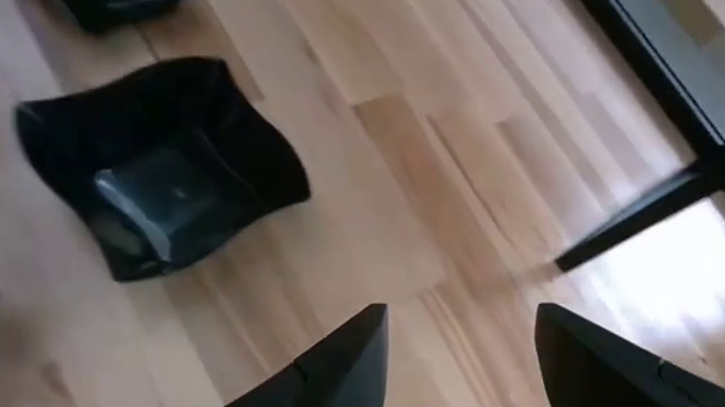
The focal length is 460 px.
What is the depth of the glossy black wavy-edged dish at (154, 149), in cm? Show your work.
Real size ≈ 8.3 cm
Edge pixels: (70, 204), (249, 103)
Size in the image = sqrt((249 - 70)^2 + (204 - 103)^2) = 206 px
Distance from the camera = focal length * real size / size in the image = 460 * 8.3 / 206 = 18.5 cm
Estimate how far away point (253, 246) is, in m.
0.221
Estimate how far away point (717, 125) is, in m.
0.390
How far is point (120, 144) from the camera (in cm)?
19.1
